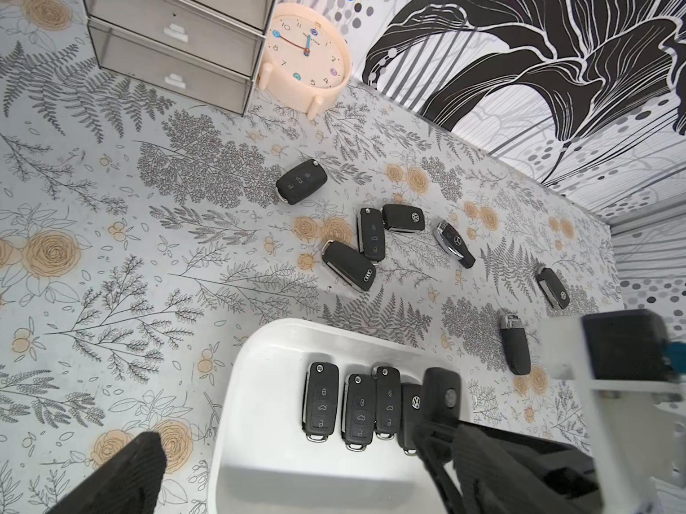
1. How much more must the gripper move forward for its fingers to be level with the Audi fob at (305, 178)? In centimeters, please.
30.3
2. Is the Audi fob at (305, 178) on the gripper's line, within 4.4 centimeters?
Yes
